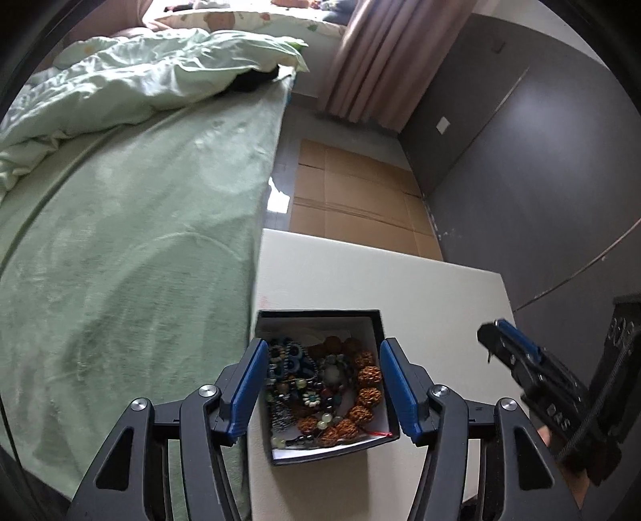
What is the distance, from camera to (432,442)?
0.063 meters

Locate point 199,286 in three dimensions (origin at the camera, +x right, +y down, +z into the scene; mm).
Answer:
(-122, 8, 223)

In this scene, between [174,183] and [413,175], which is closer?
[174,183]

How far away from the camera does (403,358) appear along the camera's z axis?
0.325 ft

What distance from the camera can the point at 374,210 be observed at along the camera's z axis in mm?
1022

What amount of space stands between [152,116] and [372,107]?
4.318 ft

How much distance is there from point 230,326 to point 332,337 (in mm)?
96

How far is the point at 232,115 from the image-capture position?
381mm

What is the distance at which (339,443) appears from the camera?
16.5 cm

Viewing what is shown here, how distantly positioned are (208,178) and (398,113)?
1.486 m

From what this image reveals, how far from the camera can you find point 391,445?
0.203 meters

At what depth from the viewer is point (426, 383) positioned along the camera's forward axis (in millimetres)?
83

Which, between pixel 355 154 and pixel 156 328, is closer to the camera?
pixel 156 328

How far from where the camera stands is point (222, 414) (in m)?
0.069

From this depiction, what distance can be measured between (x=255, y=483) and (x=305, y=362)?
12.4 cm

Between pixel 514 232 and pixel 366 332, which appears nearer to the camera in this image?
pixel 366 332

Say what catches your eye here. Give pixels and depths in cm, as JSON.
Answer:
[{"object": "table", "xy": [437, 305], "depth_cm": 30.6}, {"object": "bed", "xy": [132, 248], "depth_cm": 21.0}]

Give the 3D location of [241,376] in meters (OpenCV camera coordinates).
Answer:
(-0.032, 0.038, 0.087)
